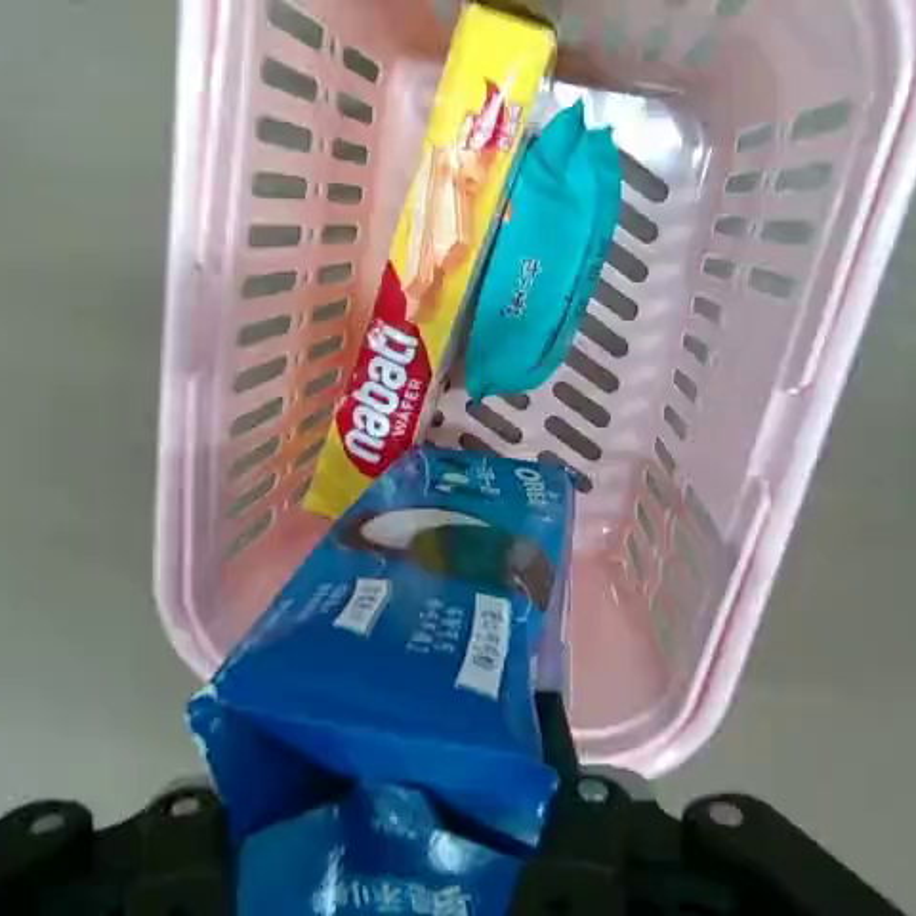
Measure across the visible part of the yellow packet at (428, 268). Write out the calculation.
Physical size ≈ 3.1 cm
Edges: (390, 256), (472, 282)
Size in pixels = √((472 - 390)² + (282 - 256)²) = 86 px
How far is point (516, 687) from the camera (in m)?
0.128
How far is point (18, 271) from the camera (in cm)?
38.4
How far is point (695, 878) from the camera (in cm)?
9.6
